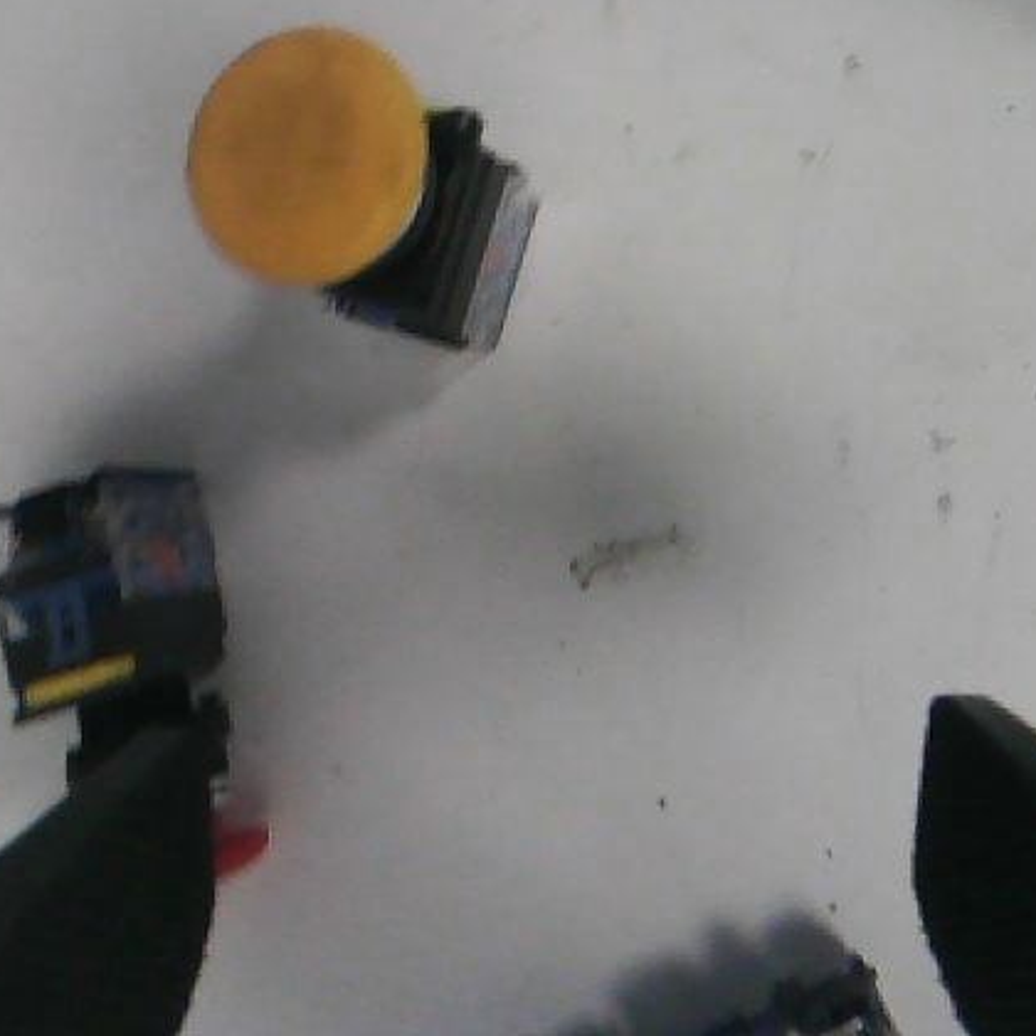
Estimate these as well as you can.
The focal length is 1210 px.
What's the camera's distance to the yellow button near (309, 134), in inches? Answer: 7.1
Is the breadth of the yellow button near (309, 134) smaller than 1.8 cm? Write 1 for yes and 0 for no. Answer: 0
